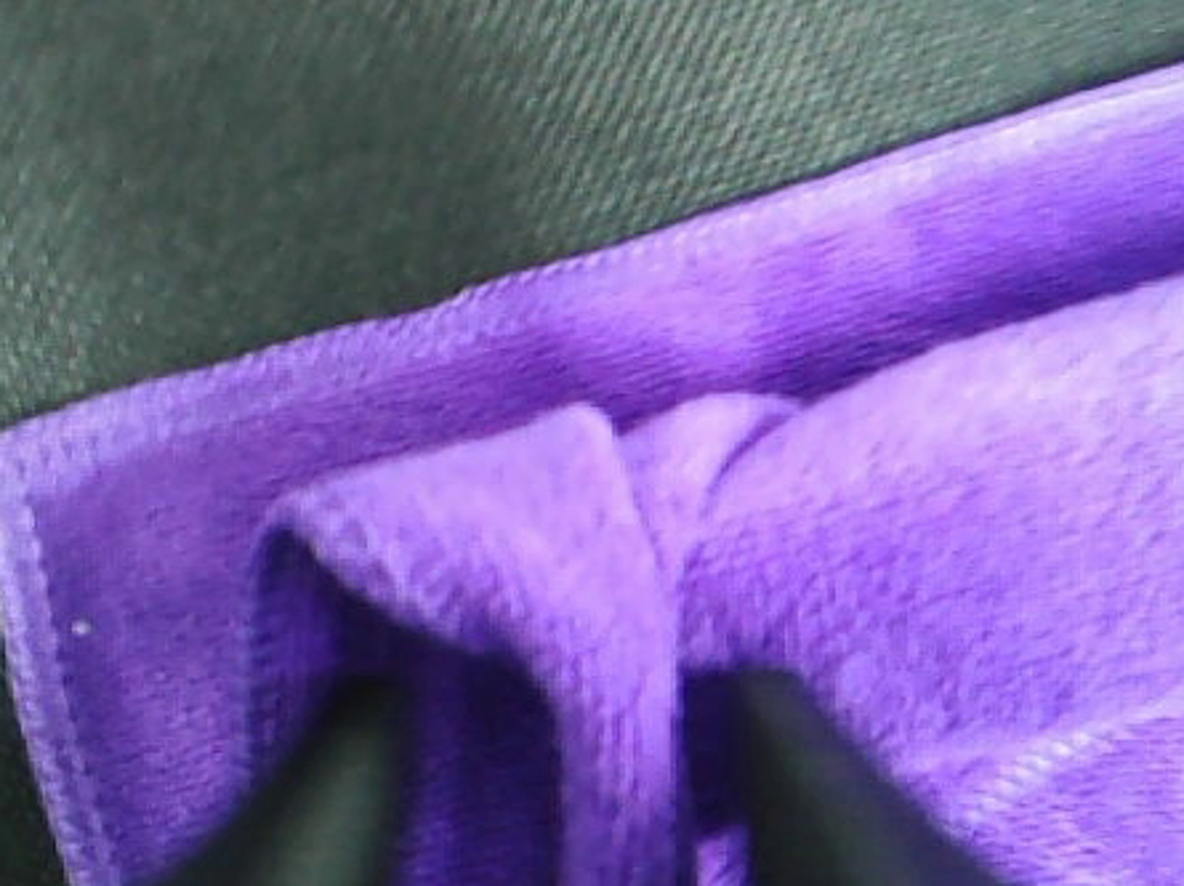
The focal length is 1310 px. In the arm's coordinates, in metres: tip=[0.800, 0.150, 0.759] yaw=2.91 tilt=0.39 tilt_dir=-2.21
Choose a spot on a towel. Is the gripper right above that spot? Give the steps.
Towel: at (1081, 570)
Where the gripper would land: (563, 771)
Gap right in the image ~ 0.048 m
Gap up in the image ~ 0.019 m
Image right, in the arm's axes = (cos(yaw), sin(yaw)) = (cos(2.91), sin(2.91)) = (-0.973, 0.230)
Image up, in the arm's axes = (-sin(yaw), cos(yaw)) = (-0.230, -0.973)
Move = gap right * image right + gap up * image up = 0.048 * (-0.973, 0.230) + 0.019 * (-0.230, -0.973) = (-0.051, -0.007) m
Target = tip + move = (0.800, 0.150) + (-0.051, -0.007) = (0.749, 0.143) m
Length of the move = sqrt((-0.051)**2 + (-0.007)**2) = 0.051 m
Lined up (within 0.02 m)? 0.051 >= 0.02, so no
